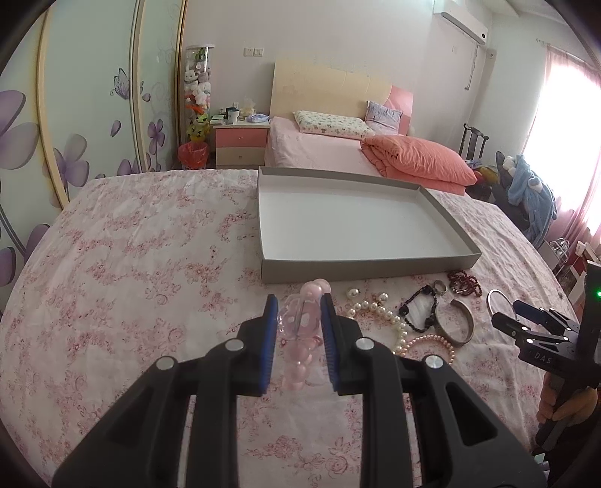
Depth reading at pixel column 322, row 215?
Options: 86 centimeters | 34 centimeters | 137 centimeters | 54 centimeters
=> 34 centimeters
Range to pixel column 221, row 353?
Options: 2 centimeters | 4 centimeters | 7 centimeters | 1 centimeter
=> 7 centimeters
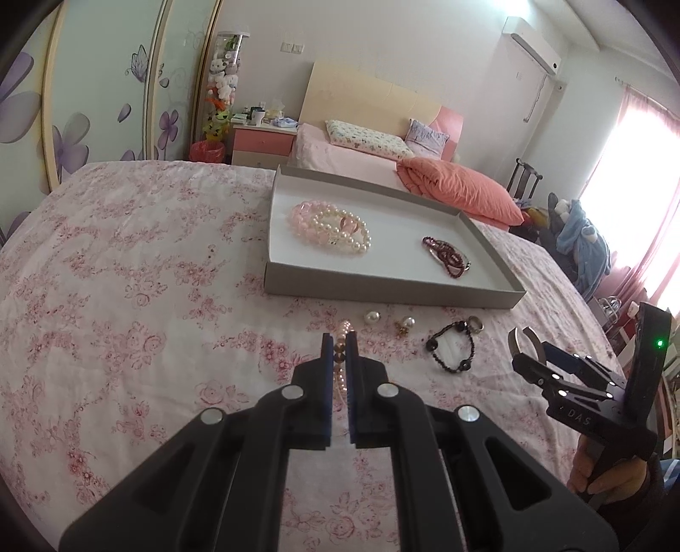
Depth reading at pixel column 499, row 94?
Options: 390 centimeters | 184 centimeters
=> 184 centimeters
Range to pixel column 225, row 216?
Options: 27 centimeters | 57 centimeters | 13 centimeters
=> 27 centimeters
